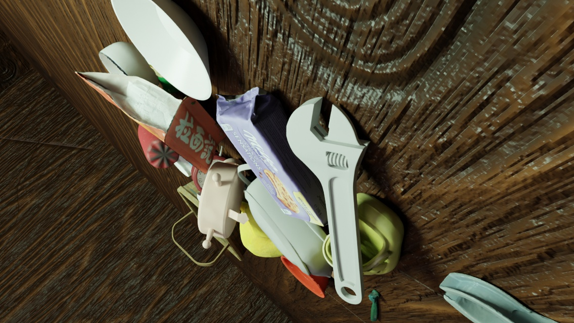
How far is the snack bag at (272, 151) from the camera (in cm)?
59.0
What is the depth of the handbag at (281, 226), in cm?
78.2
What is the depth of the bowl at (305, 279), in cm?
103.5
